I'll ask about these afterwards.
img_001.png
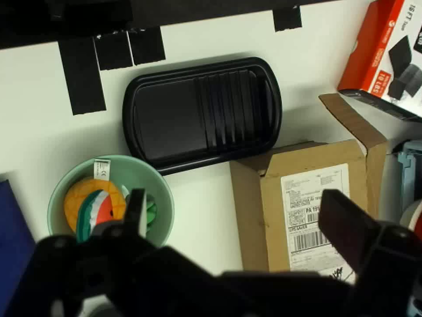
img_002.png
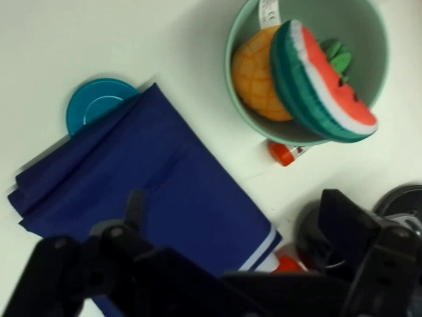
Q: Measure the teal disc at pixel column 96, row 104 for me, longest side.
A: approx. 0.080 meters
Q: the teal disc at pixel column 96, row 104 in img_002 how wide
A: approx. 0.041 meters
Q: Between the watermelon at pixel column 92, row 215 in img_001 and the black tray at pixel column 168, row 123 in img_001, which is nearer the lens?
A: the watermelon
